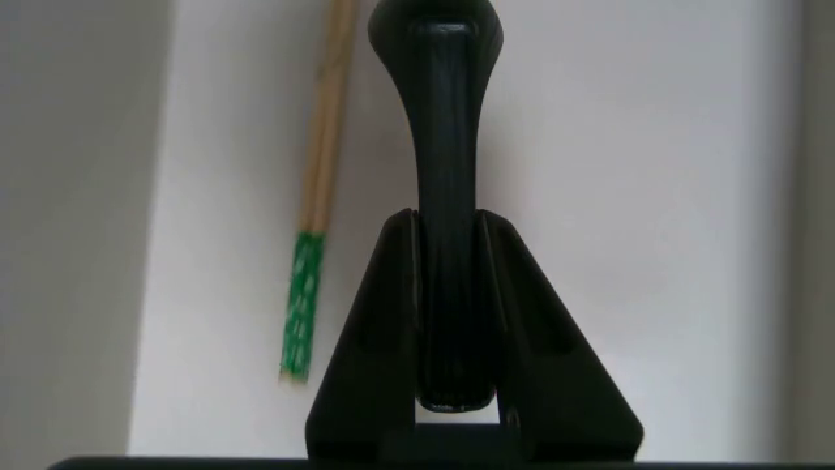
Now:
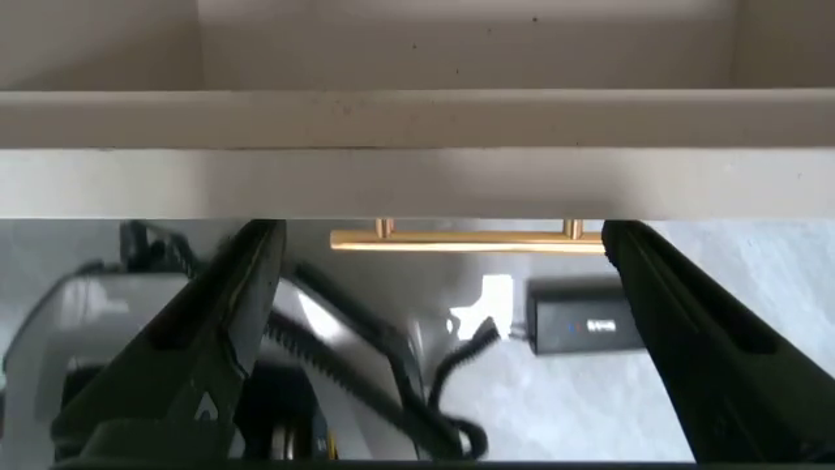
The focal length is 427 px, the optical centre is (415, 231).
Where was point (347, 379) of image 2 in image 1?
out of view
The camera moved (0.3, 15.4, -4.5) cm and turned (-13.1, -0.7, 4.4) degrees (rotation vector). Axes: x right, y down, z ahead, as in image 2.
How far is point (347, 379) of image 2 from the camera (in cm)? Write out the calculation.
Match in image 1: out of view, so can't triangulate
Depth ≈ 42.0 cm
